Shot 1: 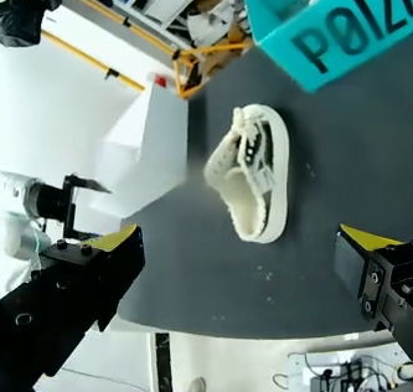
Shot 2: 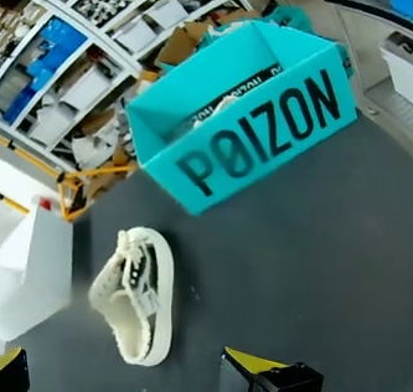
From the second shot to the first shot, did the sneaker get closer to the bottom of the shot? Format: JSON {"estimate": "no"}
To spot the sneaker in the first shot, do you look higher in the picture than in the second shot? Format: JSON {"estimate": "yes"}
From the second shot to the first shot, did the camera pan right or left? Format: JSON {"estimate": "left"}
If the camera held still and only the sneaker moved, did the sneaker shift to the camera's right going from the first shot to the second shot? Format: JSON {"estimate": "no"}
